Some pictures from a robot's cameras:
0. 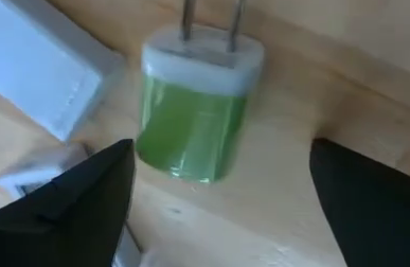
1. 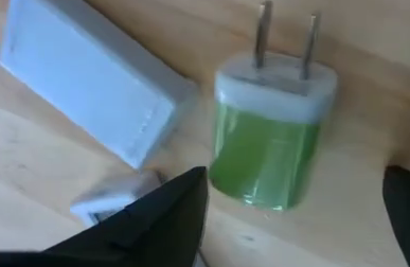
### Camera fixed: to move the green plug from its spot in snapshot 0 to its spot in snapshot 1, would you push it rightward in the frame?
yes

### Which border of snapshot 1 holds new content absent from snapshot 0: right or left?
left

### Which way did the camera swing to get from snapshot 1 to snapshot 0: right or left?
right

